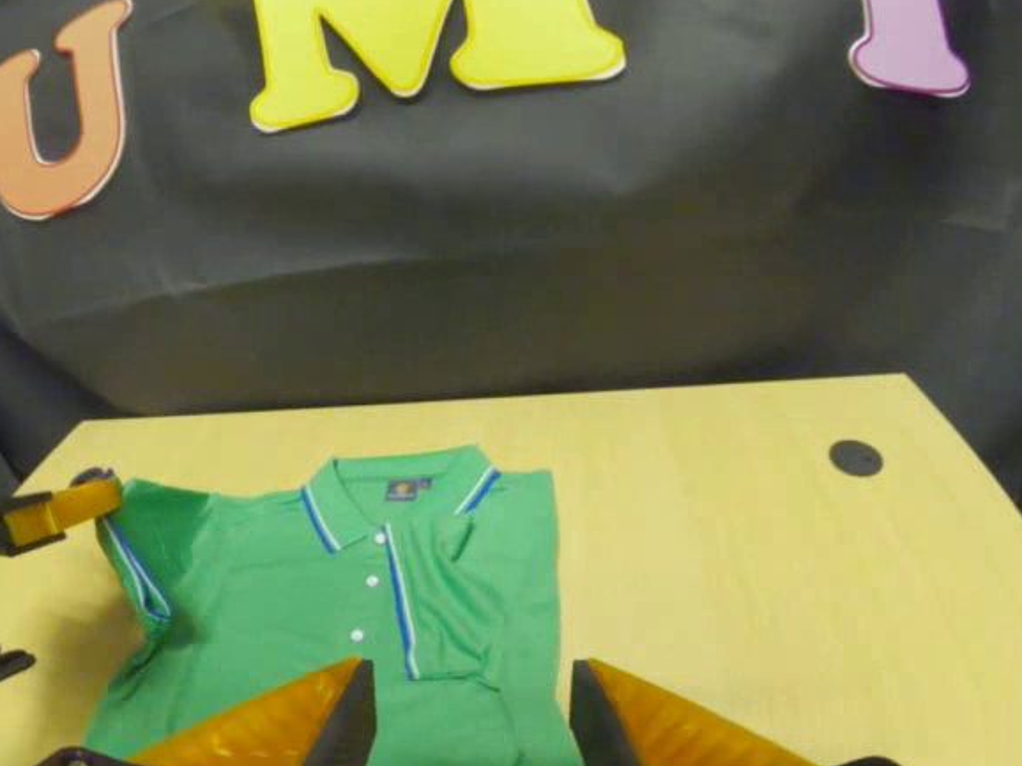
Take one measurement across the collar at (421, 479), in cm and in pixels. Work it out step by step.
Physical span ~ 17.3 cm
Opposite edges: (306, 514), (489, 460)
Span in pixels = sqrt((489 - 306)**2 + (514 - 460)**2) = 191 px
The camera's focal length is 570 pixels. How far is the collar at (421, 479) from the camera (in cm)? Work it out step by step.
Depth = focal length * physical span / span in pixels = 570 * 17.3 / 191 = 51.6 cm
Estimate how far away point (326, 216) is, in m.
0.50
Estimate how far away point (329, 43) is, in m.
0.39
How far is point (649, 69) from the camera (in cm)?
38.1
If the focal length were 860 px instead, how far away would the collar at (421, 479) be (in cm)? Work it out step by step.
Depth = focal length * physical span / span in pixels = 860 * 17.3 / 191 = 77.9 cm
